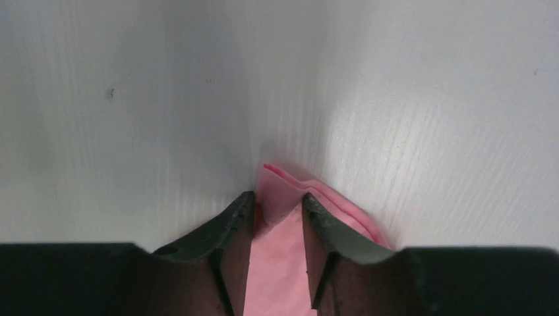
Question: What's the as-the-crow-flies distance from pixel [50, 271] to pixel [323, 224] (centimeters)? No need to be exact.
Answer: 8 cm

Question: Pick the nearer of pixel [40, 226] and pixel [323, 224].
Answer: pixel [323, 224]

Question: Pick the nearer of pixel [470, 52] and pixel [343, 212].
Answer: pixel [470, 52]

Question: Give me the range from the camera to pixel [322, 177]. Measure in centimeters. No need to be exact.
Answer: 15 cm

